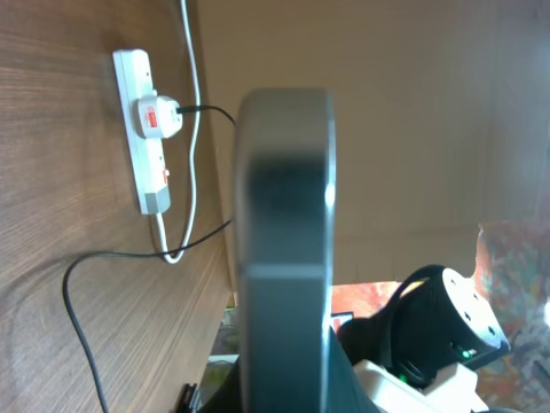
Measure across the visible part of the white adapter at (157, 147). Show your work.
True size ≈ 19.9 cm
Endpoints: (141, 50), (167, 207)
Apparent size = √((167 − 141)² + (207 − 50)²) = 159 px
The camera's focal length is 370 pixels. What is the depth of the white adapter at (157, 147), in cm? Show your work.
Distance = focal length × true size / apparent size = 370 × 19.9 / 159 = 46.3 cm
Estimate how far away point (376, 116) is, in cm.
82.8
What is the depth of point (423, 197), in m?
0.892
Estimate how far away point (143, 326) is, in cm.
47.5
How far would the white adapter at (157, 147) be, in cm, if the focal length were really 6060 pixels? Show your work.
Distance = focal length × true size / apparent size = 6060 × 19.9 / 159 = 758.5 cm
